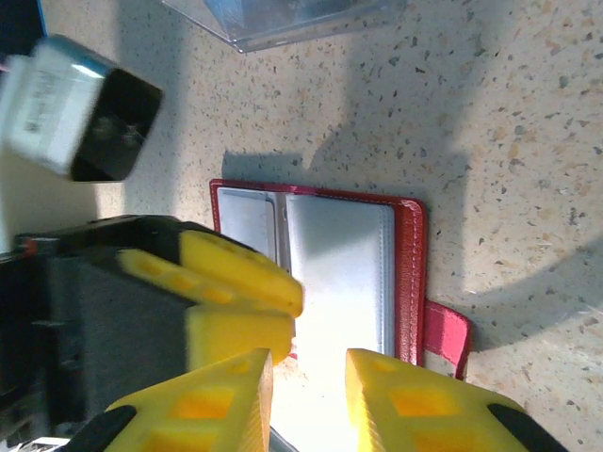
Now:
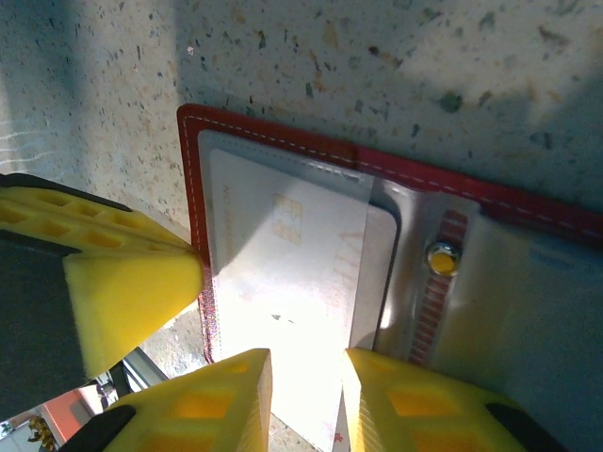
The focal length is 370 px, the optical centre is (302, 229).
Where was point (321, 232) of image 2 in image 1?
[266, 218]
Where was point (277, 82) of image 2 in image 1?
[250, 165]
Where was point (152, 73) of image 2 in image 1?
[205, 170]
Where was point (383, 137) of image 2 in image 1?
[281, 178]
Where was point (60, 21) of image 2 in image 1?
[165, 152]
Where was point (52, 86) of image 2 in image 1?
[155, 185]
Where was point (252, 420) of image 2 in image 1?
on the gripper
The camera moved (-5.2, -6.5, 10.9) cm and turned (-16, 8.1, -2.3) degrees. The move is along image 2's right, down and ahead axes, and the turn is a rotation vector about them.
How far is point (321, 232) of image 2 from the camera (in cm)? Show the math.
In image 1: (266, 218)
Lens distortion: small
With the camera's turn undone = (266, 218) rotated by (16, -8.1, 2.3) degrees = (211, 106)
Shift in y = 106 − 232 = -126 px
Pixels from centre = 106 − 229 = -123 px
Depth = (focal length × move down − pixels from centre × move ahead) / shift = (370 × (-6.5) − (-123) × 10.9) / (-126) = (-2405 − (-1340.7)) / (-126) = -1064.3 / (-126) = 8.4 cm
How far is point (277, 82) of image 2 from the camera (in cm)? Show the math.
In image 1: (250, 165)
Lens distortion: small
With the camera's turn undone = (250, 165) rotated by (16, -8.1, 2.3) degrees = (192, 42)
Shift in x = 192 − 277 = -85 px
Pixels from centre = 192 − 302 = -110 px
Depth = (focal length × move right − pixels from centre × move ahead) / shift = (370 × (-5.2) − (-110) × 10.9) / (-85) = (-1924 − (-1199)) / (-85) = -725 / (-85) = 8.5 cm
